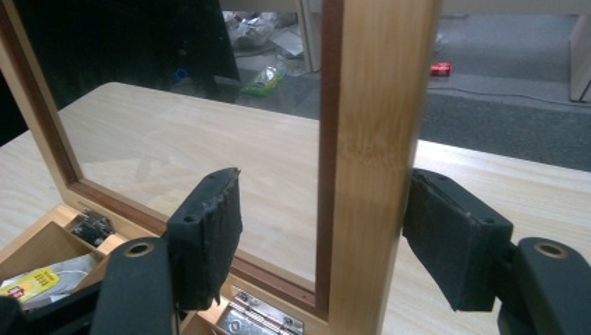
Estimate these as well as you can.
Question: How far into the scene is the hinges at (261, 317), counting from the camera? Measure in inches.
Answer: 5.3 in

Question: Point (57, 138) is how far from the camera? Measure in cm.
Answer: 18.6 cm

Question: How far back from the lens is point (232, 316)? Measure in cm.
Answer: 13.8 cm

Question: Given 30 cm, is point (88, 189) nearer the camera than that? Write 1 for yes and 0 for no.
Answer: 1

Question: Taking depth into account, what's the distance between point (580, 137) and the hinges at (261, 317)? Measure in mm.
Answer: 1380 mm

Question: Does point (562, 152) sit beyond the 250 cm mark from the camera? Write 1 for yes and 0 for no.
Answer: 0

